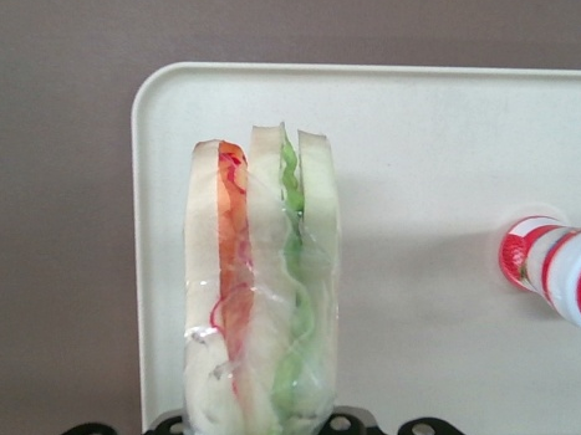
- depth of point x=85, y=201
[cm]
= 30.4
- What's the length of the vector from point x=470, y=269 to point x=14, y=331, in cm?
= 29.9
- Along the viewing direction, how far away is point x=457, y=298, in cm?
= 31.9
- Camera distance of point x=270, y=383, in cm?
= 10.8
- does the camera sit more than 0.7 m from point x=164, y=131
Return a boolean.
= False
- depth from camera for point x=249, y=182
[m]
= 0.129
